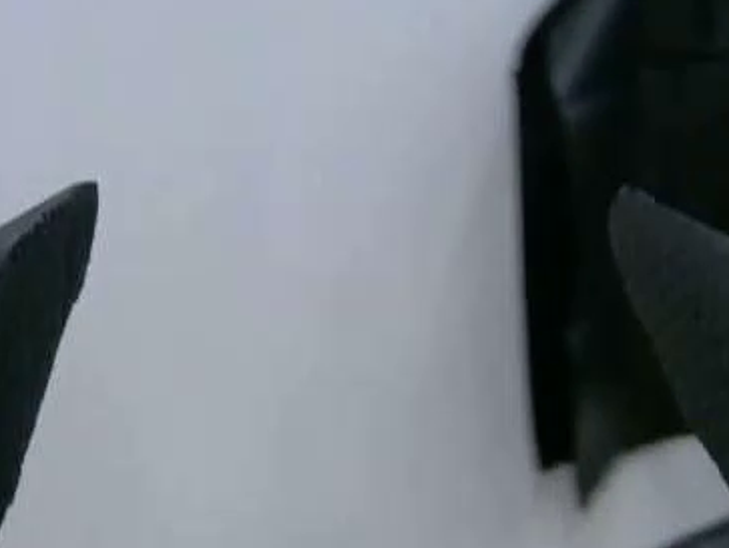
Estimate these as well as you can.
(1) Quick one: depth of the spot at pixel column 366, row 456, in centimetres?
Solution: Roughly 57.1 centimetres.
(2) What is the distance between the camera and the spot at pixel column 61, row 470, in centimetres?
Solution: Roughly 55.1 centimetres.
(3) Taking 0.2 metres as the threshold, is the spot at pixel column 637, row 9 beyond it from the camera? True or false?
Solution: True.
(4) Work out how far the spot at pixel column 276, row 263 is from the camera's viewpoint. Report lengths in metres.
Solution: Roughly 0.526 metres.
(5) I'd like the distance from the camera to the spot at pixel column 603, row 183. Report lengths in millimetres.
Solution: Roughly 479 millimetres.
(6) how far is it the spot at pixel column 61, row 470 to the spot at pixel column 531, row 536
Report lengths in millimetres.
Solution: Roughly 412 millimetres.
